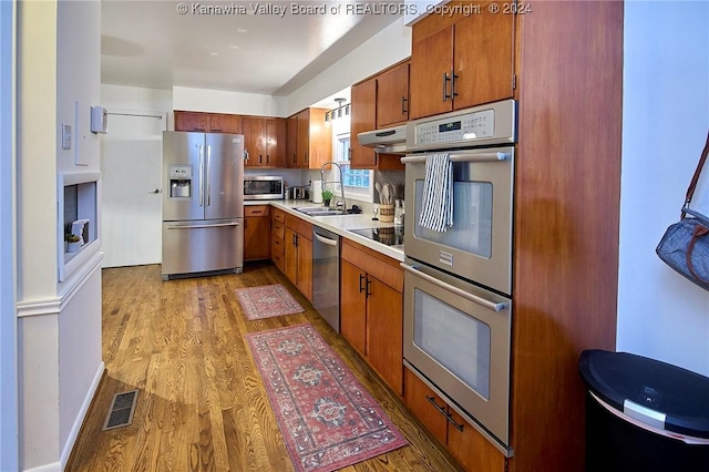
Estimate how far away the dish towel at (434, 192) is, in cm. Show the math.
Edge pixels: (438, 153), (436, 232)
Real size ≈ 32.0 cm
Size in the image = √((438 - 436)² + (232 - 153)²) = 79 px
Focal length ≈ 410 px
Distance from the camera = focal length · real size / size in the image = 410 · 32.0 / 79 = 166.1 cm
